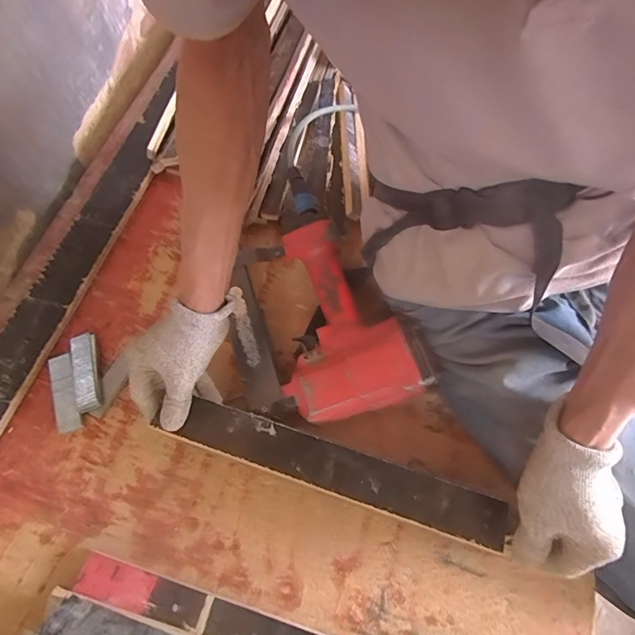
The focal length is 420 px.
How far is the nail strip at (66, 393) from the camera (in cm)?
51.0
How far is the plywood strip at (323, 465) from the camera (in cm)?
43.1
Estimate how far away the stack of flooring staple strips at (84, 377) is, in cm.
52.6
